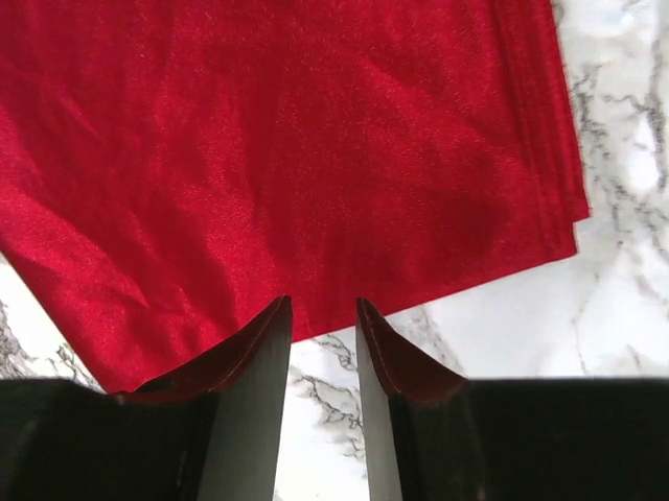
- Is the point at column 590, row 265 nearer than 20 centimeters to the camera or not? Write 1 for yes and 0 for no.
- 1
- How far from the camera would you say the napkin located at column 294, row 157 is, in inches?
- 5.9 inches
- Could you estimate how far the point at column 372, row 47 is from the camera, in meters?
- 0.131 meters
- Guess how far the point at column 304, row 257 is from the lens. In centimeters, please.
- 16.7 centimeters
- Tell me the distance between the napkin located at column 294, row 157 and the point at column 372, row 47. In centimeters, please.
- 4.6 centimeters
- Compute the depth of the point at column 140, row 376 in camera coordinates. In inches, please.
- 8.3 inches
